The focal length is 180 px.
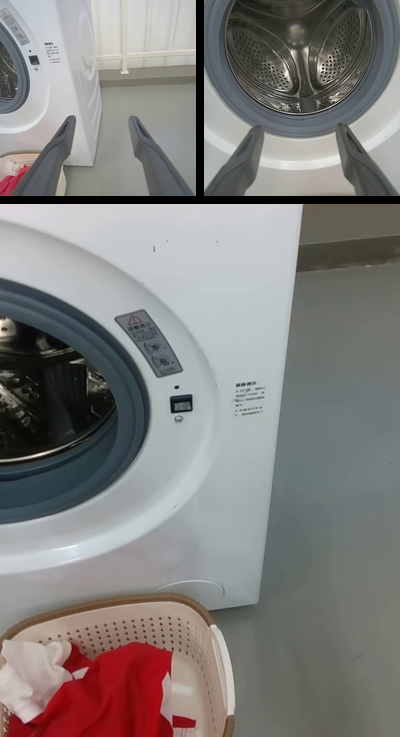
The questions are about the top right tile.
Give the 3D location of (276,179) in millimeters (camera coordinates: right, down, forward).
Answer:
(-57, 185, 409)

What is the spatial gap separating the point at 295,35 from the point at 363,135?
357 millimetres

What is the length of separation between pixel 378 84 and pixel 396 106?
0.068 metres

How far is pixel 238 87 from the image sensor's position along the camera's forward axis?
0.340m

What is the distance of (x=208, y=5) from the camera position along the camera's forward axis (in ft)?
0.804

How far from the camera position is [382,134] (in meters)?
0.375

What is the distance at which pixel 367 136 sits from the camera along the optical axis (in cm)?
38.4

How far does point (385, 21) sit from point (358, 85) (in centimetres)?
13.4

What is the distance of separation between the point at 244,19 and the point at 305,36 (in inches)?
7.19

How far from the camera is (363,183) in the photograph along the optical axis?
0.068 m

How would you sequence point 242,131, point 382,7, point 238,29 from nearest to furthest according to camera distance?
point 382,7, point 242,131, point 238,29

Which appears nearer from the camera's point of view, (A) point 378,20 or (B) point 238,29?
(A) point 378,20

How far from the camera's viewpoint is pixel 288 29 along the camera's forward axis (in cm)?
54.6

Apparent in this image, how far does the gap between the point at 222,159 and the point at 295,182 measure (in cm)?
17.1

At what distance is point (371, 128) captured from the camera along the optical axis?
0.376 m

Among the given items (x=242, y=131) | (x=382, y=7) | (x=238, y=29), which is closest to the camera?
(x=382, y=7)

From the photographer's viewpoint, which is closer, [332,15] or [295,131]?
[295,131]

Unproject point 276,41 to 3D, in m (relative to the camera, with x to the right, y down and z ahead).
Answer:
(-0.078, -0.176, 0.561)

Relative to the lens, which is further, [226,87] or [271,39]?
[271,39]

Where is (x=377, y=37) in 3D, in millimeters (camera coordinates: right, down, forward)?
(128, -102, 301)

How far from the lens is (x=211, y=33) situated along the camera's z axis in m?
0.264

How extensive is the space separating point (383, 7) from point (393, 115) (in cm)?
20.6

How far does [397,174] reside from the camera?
1.423ft
